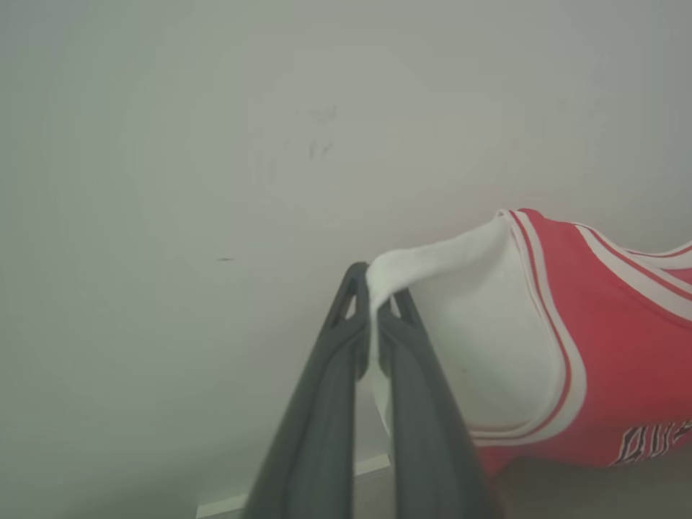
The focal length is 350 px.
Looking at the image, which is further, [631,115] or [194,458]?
[194,458]

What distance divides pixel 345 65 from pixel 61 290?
339mm

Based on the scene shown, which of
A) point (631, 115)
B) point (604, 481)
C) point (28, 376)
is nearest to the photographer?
point (604, 481)

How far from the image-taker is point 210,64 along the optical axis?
0.29 m

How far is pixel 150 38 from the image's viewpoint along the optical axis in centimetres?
28.5

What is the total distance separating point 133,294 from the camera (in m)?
0.36

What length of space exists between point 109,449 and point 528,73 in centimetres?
61.6

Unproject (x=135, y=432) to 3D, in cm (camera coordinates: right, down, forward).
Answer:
(-24.4, 20.1, 43.2)

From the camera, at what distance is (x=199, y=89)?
0.30m

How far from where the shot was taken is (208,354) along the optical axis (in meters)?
0.40

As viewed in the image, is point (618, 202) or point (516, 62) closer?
point (516, 62)

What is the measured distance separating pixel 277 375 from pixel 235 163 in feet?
0.78

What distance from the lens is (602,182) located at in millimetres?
355

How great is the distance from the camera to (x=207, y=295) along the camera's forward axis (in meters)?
0.37

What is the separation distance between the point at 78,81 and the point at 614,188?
0.52m

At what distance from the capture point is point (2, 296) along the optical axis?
35.6 cm

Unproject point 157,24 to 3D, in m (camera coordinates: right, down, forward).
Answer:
(-0.149, -0.186, 0.282)

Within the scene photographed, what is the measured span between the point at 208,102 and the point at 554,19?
12.58 inches

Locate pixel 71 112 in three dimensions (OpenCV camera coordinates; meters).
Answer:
(-0.226, -0.121, 0.301)

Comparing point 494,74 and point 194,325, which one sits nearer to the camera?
point 494,74

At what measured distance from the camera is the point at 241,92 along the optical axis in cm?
30.4

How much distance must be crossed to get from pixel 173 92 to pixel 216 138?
47mm

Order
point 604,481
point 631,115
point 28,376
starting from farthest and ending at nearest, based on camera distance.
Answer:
point 28,376, point 631,115, point 604,481
